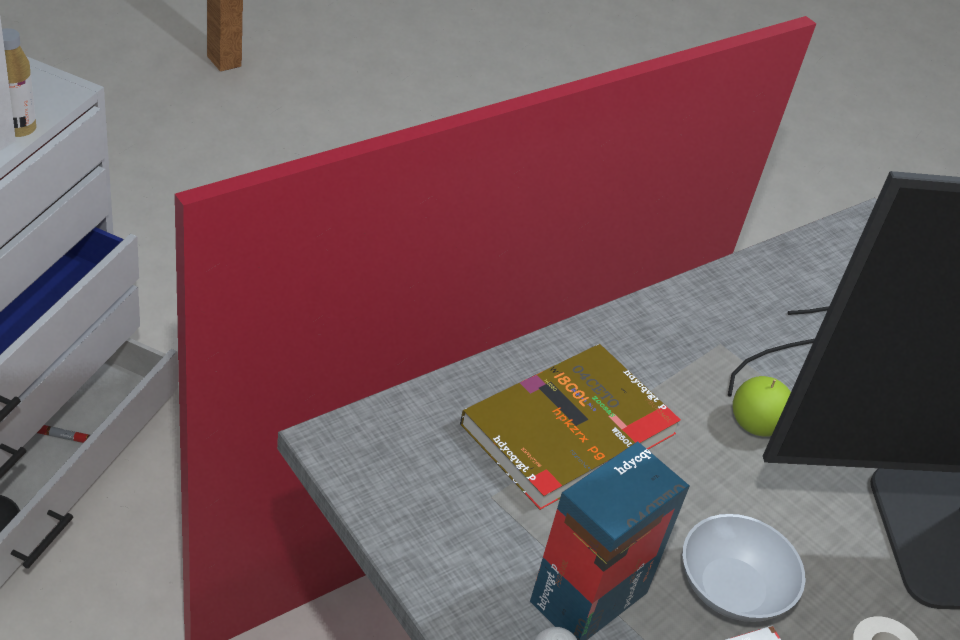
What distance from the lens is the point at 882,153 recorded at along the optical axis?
3016 millimetres

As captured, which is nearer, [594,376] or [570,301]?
[594,376]

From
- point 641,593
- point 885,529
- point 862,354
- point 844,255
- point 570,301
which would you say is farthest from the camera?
point 570,301

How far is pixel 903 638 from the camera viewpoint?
47.23 inches

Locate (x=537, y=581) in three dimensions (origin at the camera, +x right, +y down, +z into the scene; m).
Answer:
(0.051, 0.232, 1.169)

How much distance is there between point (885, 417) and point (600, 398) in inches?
11.80

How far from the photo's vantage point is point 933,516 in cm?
132.4

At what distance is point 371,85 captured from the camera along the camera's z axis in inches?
115.04

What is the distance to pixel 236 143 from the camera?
2.704 m

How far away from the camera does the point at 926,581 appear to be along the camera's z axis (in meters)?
1.263

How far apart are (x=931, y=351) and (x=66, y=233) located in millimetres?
1259

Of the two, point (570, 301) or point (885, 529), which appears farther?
point (570, 301)

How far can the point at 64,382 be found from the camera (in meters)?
1.962

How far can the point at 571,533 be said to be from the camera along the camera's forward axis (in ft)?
3.602

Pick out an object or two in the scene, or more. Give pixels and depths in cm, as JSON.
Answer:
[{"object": "bowl", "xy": [743, 567], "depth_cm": 125.1}]

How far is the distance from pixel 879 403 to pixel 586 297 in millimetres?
716

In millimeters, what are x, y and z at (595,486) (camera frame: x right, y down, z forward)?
(96, 138, 1093)

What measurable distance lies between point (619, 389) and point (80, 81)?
0.956 metres
